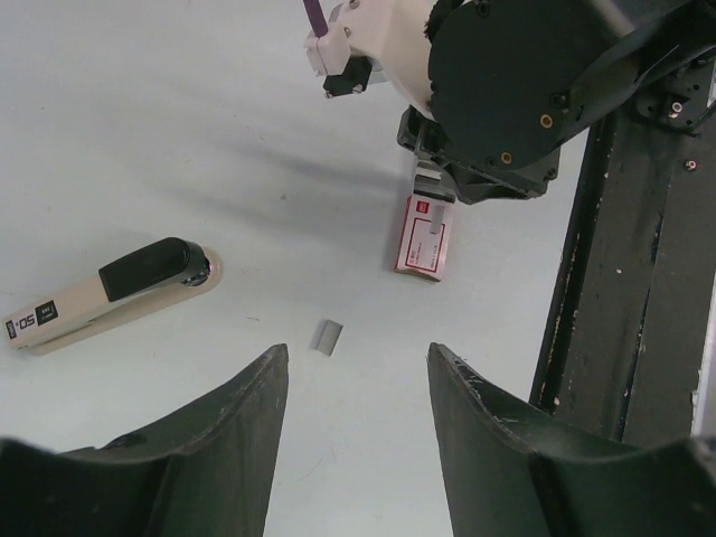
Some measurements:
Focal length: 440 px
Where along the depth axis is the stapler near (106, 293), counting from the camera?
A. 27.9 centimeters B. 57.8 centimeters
A
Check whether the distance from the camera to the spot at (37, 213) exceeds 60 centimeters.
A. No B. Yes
A
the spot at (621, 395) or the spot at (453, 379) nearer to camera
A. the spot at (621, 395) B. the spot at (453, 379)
B
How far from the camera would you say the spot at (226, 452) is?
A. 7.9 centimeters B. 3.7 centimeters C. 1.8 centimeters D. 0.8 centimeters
A
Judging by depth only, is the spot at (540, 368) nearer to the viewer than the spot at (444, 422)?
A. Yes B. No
B
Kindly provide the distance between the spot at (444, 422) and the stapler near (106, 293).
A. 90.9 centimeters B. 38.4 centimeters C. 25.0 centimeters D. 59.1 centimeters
C
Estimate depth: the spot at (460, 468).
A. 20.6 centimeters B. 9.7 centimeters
B
